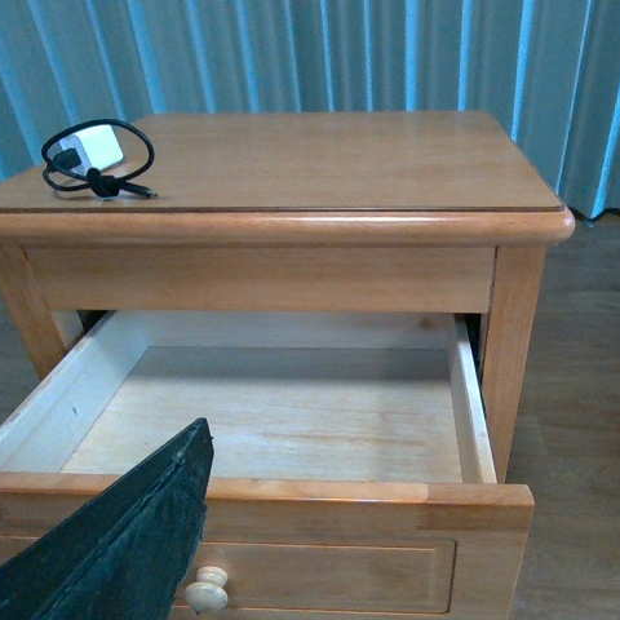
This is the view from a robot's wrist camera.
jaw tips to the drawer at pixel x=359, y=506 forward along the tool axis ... 11 cm
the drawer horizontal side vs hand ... left
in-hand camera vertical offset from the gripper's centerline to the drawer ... 16 cm down
